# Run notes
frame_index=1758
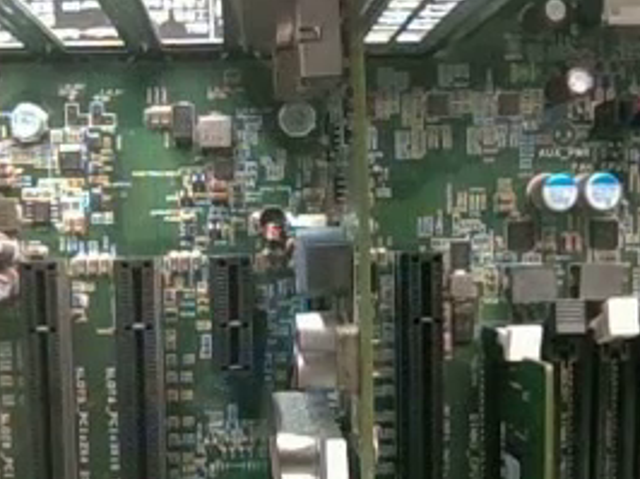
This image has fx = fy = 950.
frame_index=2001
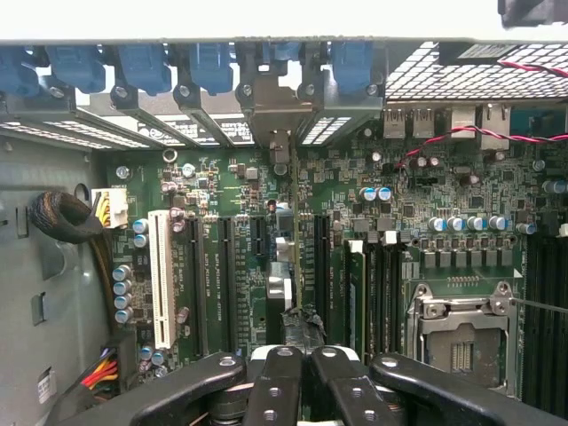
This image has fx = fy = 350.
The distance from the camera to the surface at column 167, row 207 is twenty-two centimetres.
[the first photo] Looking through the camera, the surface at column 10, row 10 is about sixteen centimetres away.
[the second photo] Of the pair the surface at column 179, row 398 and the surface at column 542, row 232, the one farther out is the surface at column 542, row 232.
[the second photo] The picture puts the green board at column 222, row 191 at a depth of twenty-two centimetres.
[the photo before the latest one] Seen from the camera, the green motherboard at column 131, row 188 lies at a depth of twenty-one centimetres.
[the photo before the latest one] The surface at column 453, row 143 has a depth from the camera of twenty-one centimetres.
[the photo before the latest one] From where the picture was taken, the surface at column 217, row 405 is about twenty-one centimetres away.
